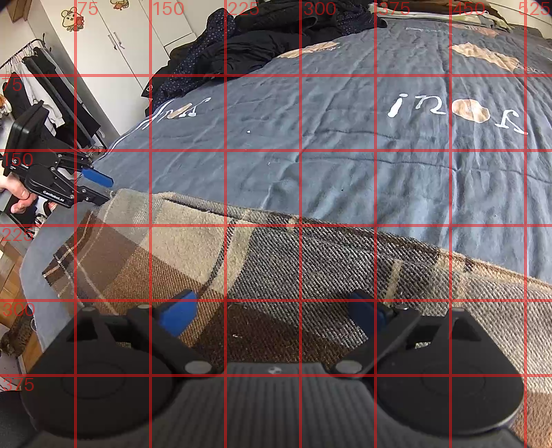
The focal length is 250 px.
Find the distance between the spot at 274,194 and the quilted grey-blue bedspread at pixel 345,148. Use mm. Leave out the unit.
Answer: 93
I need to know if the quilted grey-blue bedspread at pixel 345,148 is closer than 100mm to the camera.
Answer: no
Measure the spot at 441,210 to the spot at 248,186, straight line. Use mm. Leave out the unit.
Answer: 185
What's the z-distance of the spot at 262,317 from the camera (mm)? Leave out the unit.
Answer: 156
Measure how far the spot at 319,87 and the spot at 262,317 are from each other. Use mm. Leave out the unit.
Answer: 373
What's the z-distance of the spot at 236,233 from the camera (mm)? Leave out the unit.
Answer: 197
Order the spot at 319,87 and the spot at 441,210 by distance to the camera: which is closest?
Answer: spot at 441,210
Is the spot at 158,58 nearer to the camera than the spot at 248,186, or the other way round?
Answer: spot at 248,186
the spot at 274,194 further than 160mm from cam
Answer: yes
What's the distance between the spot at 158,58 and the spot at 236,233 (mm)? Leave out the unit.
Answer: 2280
